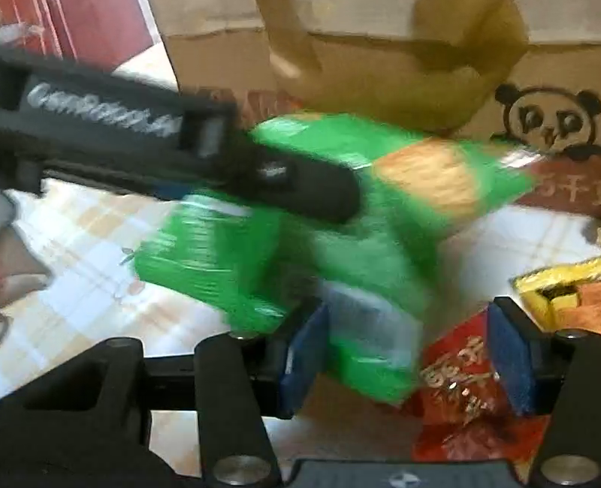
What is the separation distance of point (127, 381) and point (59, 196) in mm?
366

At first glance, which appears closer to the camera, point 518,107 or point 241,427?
point 241,427

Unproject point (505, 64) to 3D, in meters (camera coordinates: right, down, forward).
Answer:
(0.080, -0.070, 0.202)

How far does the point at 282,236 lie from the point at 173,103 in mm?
46

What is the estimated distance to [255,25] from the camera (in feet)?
0.89

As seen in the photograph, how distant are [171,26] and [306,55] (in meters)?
0.11

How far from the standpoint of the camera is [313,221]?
0.472ft

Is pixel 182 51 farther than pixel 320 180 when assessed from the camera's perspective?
Yes

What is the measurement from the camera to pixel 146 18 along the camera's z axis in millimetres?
681

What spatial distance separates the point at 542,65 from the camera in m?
0.19

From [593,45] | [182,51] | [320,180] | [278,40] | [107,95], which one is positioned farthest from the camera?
[182,51]

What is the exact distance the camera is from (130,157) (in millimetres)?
118

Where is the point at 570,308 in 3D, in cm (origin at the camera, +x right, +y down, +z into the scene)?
(9.4, 2.5, 18.2)

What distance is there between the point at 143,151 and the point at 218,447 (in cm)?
7.2

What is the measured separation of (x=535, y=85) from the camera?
0.20 m

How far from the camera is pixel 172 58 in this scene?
335 millimetres

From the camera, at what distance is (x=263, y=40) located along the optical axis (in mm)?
274

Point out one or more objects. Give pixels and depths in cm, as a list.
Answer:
- red wrapper (463,396): 17.1 cm
